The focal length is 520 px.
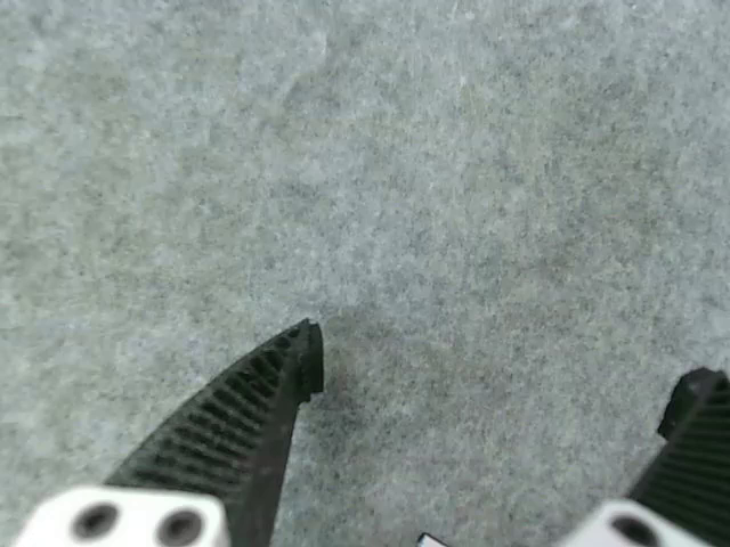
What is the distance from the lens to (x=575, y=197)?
15.0 centimetres

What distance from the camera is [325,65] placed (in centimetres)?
14.2

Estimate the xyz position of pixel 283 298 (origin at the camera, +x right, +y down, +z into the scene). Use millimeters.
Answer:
(-20, 8, 136)

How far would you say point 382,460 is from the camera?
0.137m

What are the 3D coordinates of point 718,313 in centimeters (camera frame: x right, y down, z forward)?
(10.7, 1.4, 15.4)

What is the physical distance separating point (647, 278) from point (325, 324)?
0.095m

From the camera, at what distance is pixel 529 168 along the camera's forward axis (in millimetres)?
148

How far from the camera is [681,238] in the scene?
0.505 ft

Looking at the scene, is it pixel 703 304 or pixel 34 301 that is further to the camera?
pixel 703 304

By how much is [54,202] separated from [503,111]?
0.399ft

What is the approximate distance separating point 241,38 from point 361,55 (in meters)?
0.032

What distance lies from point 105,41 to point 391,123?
77mm

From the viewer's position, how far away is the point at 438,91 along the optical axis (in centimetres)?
14.6

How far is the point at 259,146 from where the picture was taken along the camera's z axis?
13.8 cm

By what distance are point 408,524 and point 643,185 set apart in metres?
0.117

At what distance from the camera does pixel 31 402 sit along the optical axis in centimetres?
12.5

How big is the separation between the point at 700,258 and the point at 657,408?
0.152ft

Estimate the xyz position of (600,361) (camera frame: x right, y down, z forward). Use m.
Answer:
(0.069, 0.027, 0.148)

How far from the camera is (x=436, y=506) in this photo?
0.455 ft

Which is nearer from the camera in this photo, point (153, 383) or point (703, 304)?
point (153, 383)

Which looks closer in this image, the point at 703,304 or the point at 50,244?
the point at 50,244
